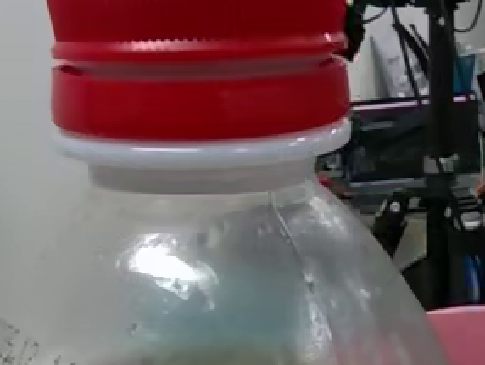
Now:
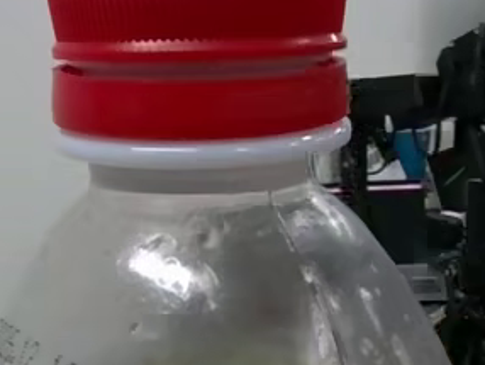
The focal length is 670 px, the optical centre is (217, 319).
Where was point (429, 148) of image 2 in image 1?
[477, 69]
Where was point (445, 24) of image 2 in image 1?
out of view
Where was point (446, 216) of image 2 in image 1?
out of view
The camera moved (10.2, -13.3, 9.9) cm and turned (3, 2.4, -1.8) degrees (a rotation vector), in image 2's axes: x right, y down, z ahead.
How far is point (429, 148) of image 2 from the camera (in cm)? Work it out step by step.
Match in image 1: (477, 69)
Lens distortion: small
Without the rotation = (477, 69) rotated by (-3, -2.4, 1.8) degrees = (448, 119)
Shift in y = 119 - 148 = -29 px
Pixels from centre = 119 - 319 = -200 px
Depth = (focal length × move down - pixels from centre × move ahead) / shift = (670 × (-13.3) - (-200) × 9.9) / (-29) = (-8911 - (-1980)) / (-29) = -6931 / (-29) = 239.0 cm
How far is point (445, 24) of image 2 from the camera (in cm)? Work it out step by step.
Match in image 1: out of view, so can't triangulate
Estimated depth ≈ 289.7 cm
